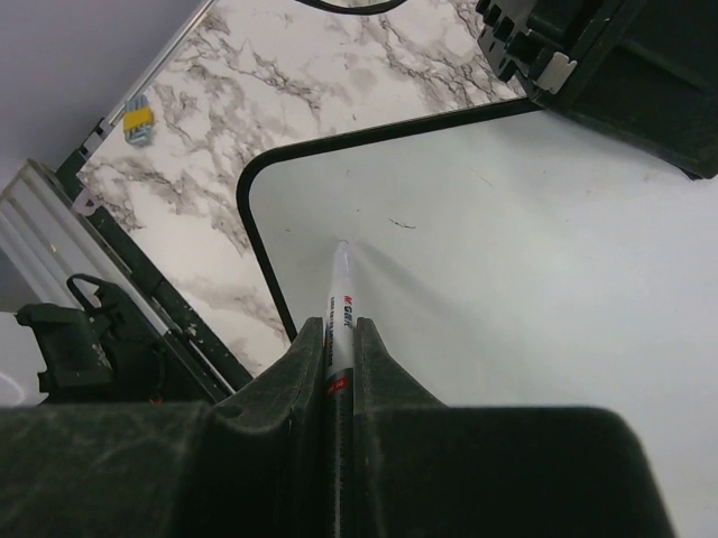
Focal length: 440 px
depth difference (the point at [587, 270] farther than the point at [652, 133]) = 3.6 centimetres
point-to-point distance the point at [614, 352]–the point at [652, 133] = 10.2 centimetres
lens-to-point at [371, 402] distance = 8.1 centimetres
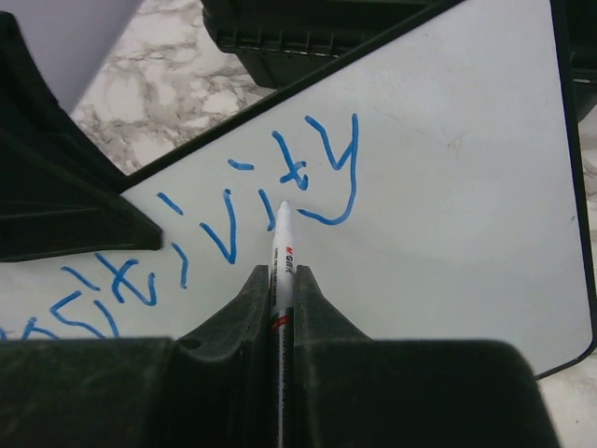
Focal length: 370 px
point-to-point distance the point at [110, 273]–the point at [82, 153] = 6.9 centimetres
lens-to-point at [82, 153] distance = 17.9 centimetres
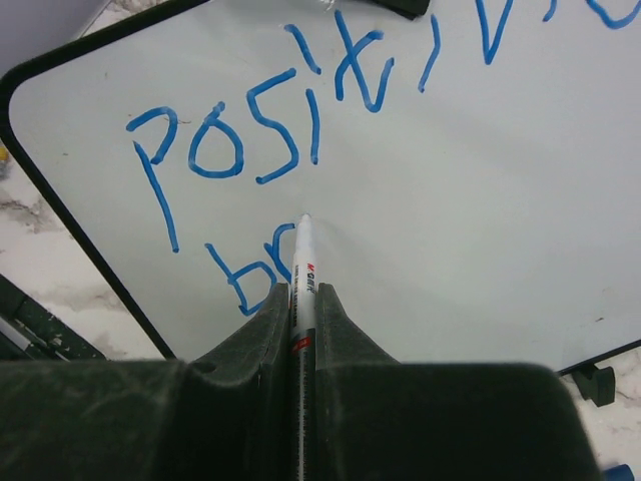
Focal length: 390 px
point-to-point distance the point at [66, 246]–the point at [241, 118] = 32.6 centimetres
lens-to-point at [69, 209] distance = 19.3 centimetres
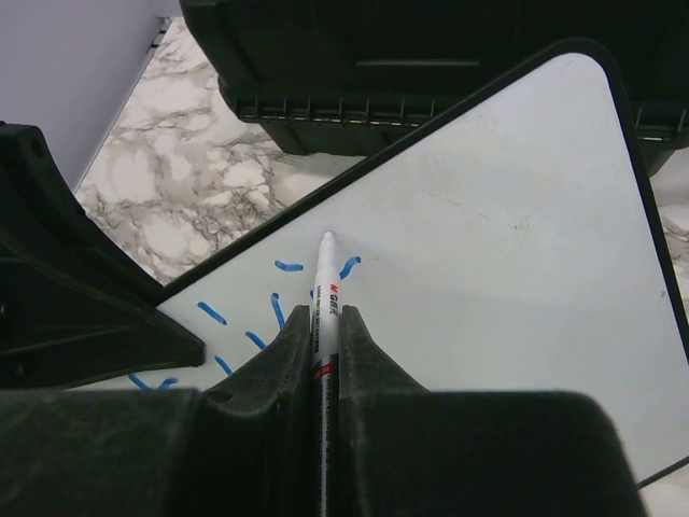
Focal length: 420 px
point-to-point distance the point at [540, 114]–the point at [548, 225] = 5.3 centimetres
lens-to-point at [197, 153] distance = 55.5 centimetres
